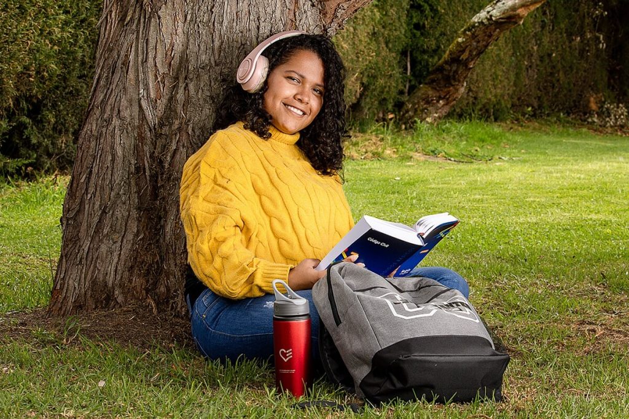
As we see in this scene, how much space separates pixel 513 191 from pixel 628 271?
12.0ft

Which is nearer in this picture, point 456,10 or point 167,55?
point 167,55

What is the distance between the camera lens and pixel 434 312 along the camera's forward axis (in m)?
2.59

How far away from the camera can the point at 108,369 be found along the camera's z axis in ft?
9.83

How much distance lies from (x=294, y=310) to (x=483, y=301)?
218cm

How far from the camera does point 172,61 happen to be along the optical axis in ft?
11.5

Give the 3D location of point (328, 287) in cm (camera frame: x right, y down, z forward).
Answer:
(5, 26, 267)

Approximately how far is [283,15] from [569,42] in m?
14.6

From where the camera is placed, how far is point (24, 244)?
6.11 meters

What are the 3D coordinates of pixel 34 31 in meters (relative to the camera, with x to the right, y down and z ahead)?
(-2.56, -1.63, 7.29)

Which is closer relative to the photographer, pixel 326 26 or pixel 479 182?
pixel 326 26

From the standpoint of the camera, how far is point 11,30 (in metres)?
7.09

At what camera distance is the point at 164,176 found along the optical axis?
354cm

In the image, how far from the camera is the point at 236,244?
9.01ft

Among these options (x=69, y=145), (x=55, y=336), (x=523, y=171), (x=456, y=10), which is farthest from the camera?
(x=456, y=10)

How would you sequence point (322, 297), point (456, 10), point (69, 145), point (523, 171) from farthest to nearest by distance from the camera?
1. point (456, 10)
2. point (523, 171)
3. point (69, 145)
4. point (322, 297)

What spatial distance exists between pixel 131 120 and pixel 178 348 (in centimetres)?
103

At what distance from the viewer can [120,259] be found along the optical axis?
11.9 feet

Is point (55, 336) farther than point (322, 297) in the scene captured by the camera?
Yes

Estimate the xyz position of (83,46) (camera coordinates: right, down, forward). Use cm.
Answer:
(-230, -163, 795)

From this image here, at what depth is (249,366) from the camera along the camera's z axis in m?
2.92

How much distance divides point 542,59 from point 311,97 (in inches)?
564

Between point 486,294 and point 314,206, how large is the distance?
194 centimetres
